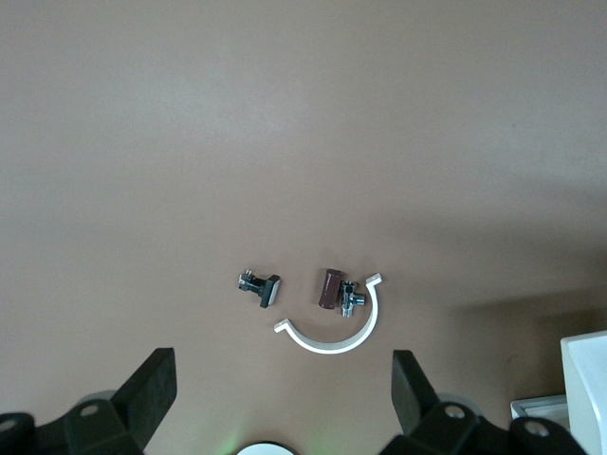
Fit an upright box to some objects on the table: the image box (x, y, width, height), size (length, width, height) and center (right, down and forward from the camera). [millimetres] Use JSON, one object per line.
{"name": "black metal connector", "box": [239, 269, 42, 39], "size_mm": [65, 50, 29], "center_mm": [-74, 102, 613]}
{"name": "white curved handle", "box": [274, 274, 108, 81], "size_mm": [195, 95, 20], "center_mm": [59, 161, 618]}

